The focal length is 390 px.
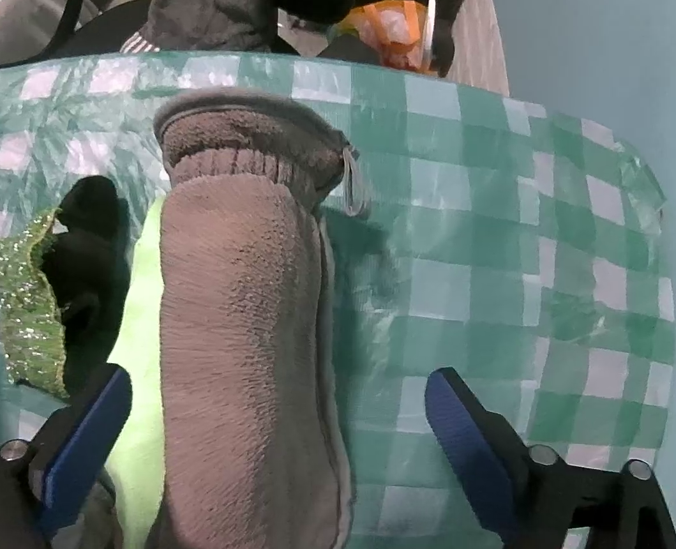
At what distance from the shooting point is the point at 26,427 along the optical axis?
0.539 ft

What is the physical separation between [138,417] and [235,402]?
0.06 m

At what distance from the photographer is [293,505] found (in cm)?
13.1

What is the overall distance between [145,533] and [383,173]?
21.1 cm

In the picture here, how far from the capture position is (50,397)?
170mm

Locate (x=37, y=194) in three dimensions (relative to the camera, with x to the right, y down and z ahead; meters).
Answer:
(-0.185, -0.050, 0.190)

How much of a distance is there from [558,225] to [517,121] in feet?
0.24

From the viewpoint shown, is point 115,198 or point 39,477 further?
point 115,198

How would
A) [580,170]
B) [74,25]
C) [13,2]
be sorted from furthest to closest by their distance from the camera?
[13,2] > [74,25] > [580,170]

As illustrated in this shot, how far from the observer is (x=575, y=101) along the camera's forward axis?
39.3cm

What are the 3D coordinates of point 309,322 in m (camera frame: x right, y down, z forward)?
(-0.010, 0.017, 0.141)

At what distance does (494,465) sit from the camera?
0.234ft

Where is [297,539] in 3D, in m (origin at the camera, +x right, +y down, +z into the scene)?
(-0.012, 0.107, 0.133)

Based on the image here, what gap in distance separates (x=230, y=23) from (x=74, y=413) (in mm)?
521

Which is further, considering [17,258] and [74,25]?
[74,25]

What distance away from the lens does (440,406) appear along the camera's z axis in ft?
0.33

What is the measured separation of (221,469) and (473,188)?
0.641 feet

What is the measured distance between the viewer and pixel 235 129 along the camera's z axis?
123 mm

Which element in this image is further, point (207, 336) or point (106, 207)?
point (106, 207)

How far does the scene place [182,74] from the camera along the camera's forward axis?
0.704 feet

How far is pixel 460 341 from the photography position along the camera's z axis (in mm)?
201

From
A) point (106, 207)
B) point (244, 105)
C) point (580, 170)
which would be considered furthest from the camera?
point (580, 170)
